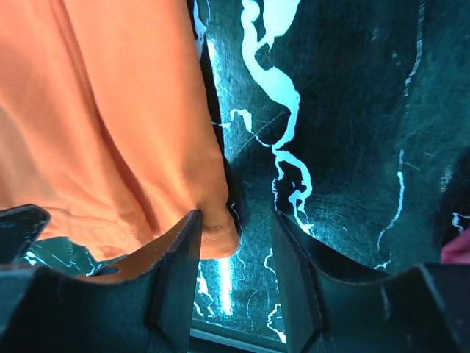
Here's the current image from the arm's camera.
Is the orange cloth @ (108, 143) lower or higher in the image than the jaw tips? In the image, the orange cloth @ (108, 143) appears higher than the jaw tips.
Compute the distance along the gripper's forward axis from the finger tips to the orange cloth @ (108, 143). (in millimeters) I'd say 29 millimeters.
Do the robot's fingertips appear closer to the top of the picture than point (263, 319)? Yes.
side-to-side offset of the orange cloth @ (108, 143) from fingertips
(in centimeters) 6.5 centimeters left to line up with the orange cloth @ (108, 143).
